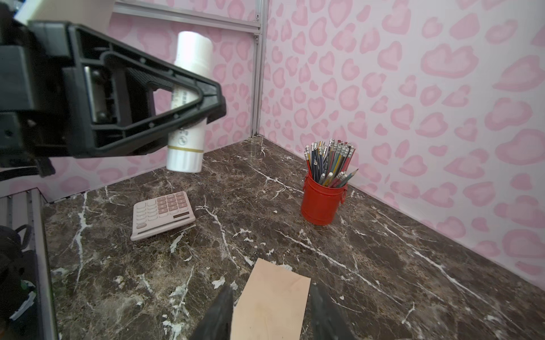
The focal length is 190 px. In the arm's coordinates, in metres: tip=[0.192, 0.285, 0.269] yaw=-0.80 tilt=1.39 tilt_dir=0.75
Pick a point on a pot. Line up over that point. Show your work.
Pot: at (321, 203)
Going straight down, the gripper lands: below the image
Gap right in the image ≈ 0.148 m
Gap up in the image ≈ 0.274 m
Image right, in the arm's axes = (cos(yaw), sin(yaw)) = (cos(-0.80), sin(-0.80)) = (0.697, -0.717)
Image up, in the arm's axes = (-sin(yaw), cos(yaw)) = (0.717, 0.697)
Move = gap right × image right + gap up × image up = 0.148 × (0.697, -0.717) + 0.274 × (0.717, 0.697) = (0.300, 0.085) m
New position = tip + move = (0.192, 0.285) + (0.300, 0.085) = (0.492, 0.370) m
Length of the move = √(0.300² + 0.085²) = 0.312 m
Lined up already (within 0.02 m)? 0.312 ≥ 0.02, so no
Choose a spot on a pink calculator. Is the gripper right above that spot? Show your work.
Pink calculator: at (162, 213)
Going straight down, the gripper lands: below the image
Gap right in the image ≈ -0.220 m
Gap up in the image ≈ 0.251 m
Image right, in the arm's axes = (cos(yaw), sin(yaw)) = (cos(-0.80), sin(-0.80)) = (0.697, -0.717)
Image up, in the arm's axes = (-sin(yaw), cos(yaw)) = (0.717, 0.697)
Move = gap right × image right + gap up × image up = -0.220 × (0.697, -0.717) + 0.251 × (0.717, 0.697) = (0.027, 0.333) m
New position = tip + move = (0.192, 0.285) + (0.027, 0.333) = (0.219, 0.618) m
Length of the move = √(0.027² + 0.333²) = 0.334 m
Lined up (within 0.02 m)? 0.334 ≥ 0.02, so no
